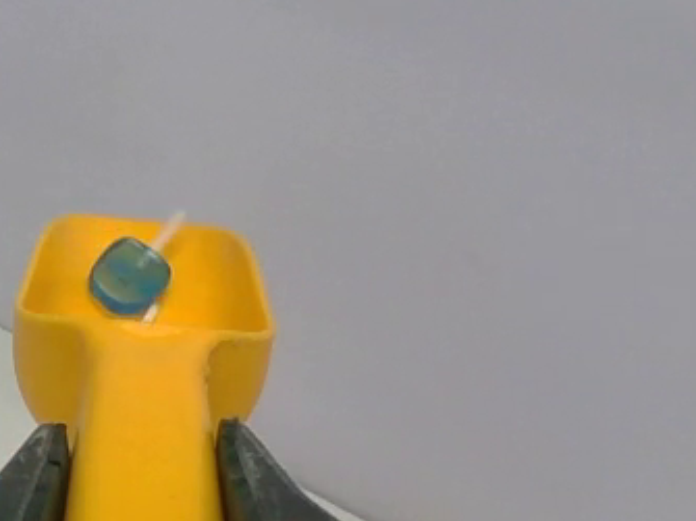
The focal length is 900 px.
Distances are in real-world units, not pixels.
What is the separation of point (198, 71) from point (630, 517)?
1.408ft

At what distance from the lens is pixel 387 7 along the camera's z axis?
61.5cm

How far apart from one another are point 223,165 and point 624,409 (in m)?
0.322

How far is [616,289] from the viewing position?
60.3cm

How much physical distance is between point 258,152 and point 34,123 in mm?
209

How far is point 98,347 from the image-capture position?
149 mm

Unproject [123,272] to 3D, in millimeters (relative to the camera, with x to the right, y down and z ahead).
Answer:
(-46, 2, 179)

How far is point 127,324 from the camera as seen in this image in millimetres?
157

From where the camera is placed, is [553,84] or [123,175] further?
[123,175]

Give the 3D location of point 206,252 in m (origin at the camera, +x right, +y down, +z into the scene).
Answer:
(-0.033, -0.002, 0.208)

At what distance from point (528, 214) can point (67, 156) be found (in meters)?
0.366

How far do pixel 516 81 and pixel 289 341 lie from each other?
242 mm

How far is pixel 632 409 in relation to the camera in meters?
0.615

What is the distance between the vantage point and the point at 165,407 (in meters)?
0.136

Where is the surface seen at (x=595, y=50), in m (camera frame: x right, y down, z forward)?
(0.139, -0.121, 0.580)

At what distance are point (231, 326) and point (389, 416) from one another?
496mm

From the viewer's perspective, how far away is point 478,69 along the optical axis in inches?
23.78

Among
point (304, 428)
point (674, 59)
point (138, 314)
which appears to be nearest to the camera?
point (138, 314)

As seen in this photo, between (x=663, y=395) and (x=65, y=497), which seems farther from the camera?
(x=663, y=395)

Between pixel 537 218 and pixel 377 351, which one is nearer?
pixel 537 218

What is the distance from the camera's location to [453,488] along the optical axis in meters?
0.668

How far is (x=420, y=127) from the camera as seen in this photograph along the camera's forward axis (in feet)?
2.044

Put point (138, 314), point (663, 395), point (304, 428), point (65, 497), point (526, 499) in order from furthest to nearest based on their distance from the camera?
1. point (304, 428)
2. point (526, 499)
3. point (663, 395)
4. point (138, 314)
5. point (65, 497)
